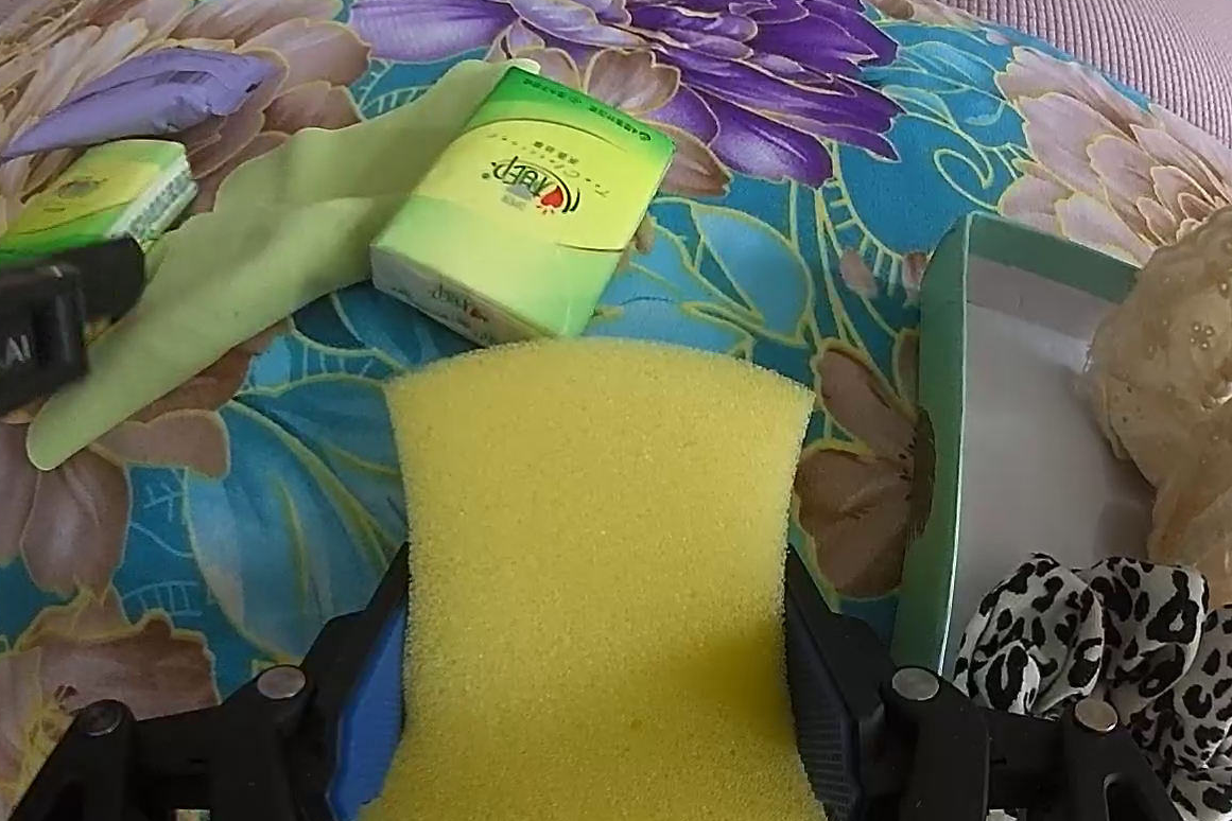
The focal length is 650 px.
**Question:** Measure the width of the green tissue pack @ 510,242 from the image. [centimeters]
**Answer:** 4.5 centimeters.

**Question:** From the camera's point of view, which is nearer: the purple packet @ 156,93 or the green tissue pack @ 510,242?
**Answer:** The green tissue pack.

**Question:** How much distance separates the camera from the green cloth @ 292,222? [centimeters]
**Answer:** 13.7 centimeters.

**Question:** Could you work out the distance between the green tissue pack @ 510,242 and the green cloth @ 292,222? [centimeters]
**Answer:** 5.4 centimeters.

